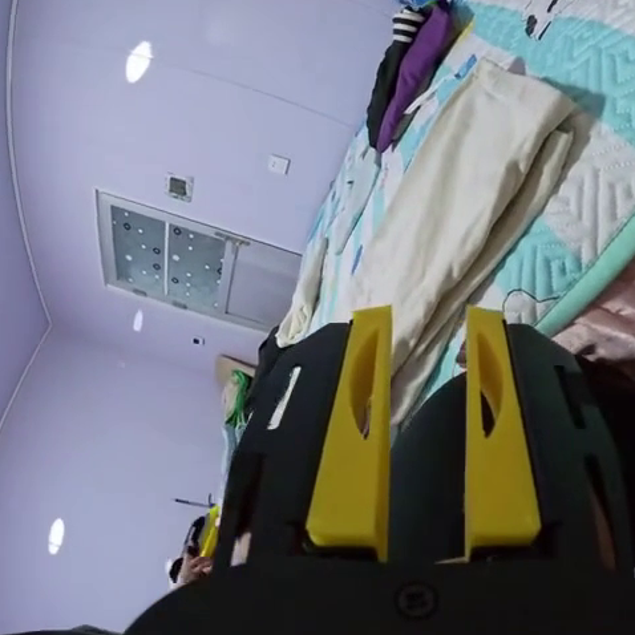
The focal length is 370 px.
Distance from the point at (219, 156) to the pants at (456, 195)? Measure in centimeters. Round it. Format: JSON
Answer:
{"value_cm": 197}
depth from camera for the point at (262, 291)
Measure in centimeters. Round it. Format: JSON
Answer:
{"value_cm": 274}
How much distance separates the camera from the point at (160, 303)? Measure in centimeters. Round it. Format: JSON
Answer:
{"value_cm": 299}
